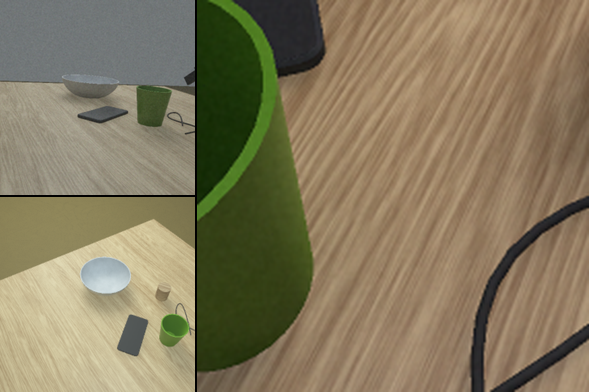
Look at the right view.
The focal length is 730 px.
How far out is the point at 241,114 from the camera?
21.4cm

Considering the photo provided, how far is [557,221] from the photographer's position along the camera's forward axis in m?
0.23

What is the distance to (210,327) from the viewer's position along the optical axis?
0.19m

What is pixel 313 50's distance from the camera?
0.910 feet

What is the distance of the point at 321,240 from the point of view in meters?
0.24

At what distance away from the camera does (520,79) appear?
0.871 feet
